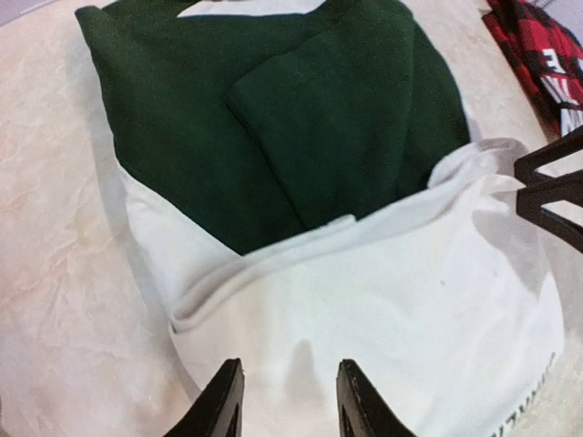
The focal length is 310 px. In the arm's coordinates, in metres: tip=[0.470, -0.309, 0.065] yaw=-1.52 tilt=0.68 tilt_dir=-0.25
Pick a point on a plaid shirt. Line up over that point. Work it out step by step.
Plaid shirt: at (538, 55)
Spot straight below the gripper: (265, 344)
Error right in the image ≈ 0.311 m
Error up in the image ≈ 0.270 m
Image right, in the arm's axes = (cos(yaw), sin(yaw)) = (cos(-1.52), sin(-1.52)) = (0.051, -0.999)
Image up, in the arm's axes = (-sin(yaw), cos(yaw)) = (0.999, 0.051)
Move = error right × image right + error up × image up = 0.311 × (0.051, -0.999) + 0.270 × (0.999, 0.051) = (0.286, -0.297) m
Target = tip + move = (0.470, -0.309) + (0.286, -0.297) = (0.756, -0.606) m
Distance to move = √(0.286² + (-0.297)²) = 0.412 m
Lined up to begin with (within 0.02 m)? 0.412 ≥ 0.02, so no
